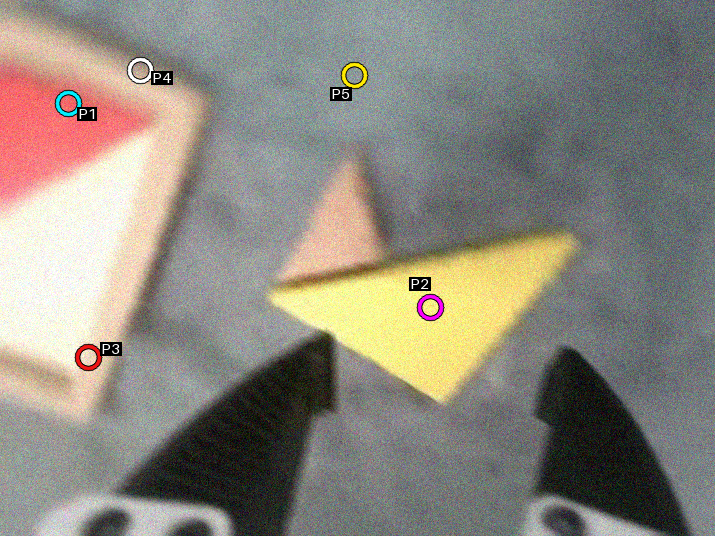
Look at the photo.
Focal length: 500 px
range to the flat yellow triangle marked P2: 6.1 inches
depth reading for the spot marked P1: 5.3 inches
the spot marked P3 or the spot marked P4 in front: the spot marked P4
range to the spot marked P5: 5.6 inches
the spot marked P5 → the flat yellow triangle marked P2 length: 2.8 inches
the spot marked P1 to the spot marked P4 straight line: 0.8 inches
